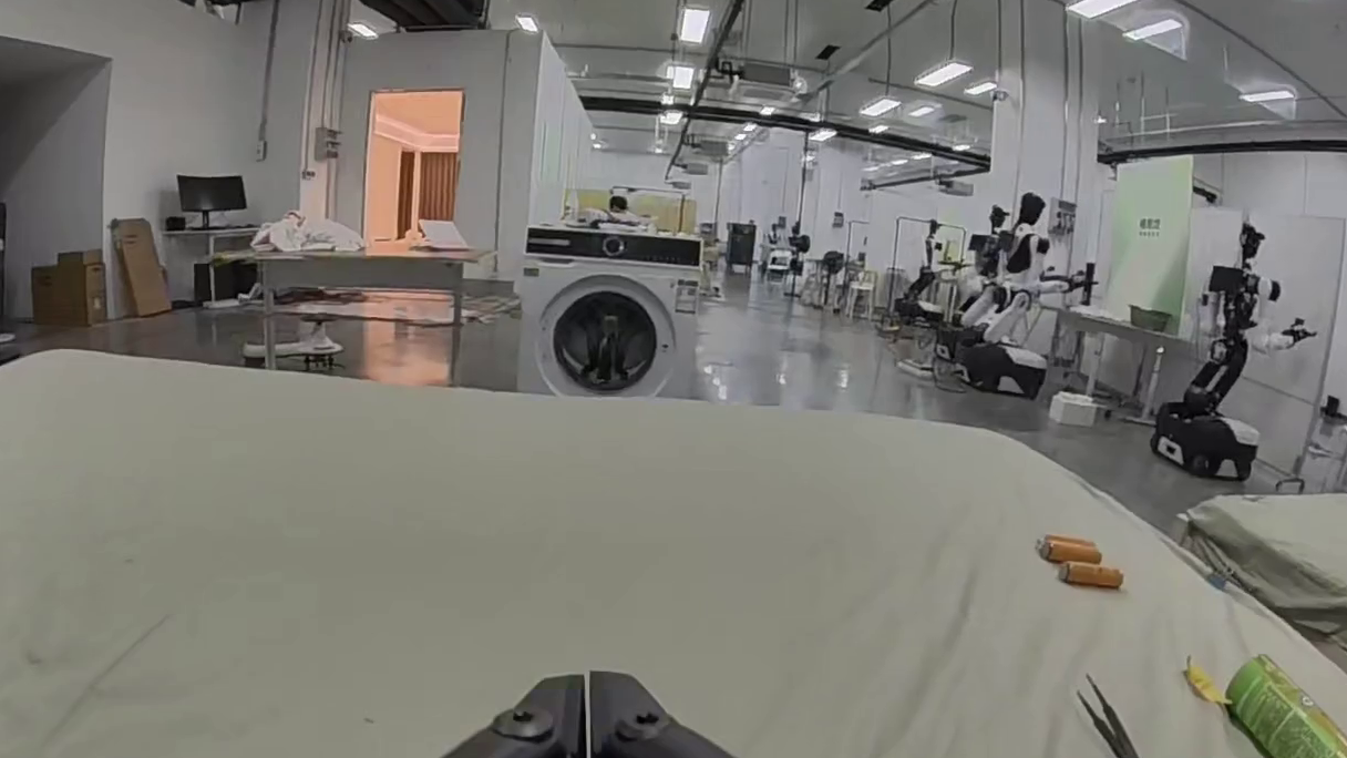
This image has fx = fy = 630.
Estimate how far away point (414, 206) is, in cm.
698.7
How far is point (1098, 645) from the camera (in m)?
0.398
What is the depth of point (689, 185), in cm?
775.5
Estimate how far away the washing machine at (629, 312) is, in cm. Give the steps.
Physical span ≈ 58.3 cm
Edges: (521, 310), (696, 314)
Span in the image = √((696 − 521)² + (314 − 310)²) = 175 px
Depth = focal length × physical span / span in the image = 630 × 58.3 / 175 = 209.9 cm
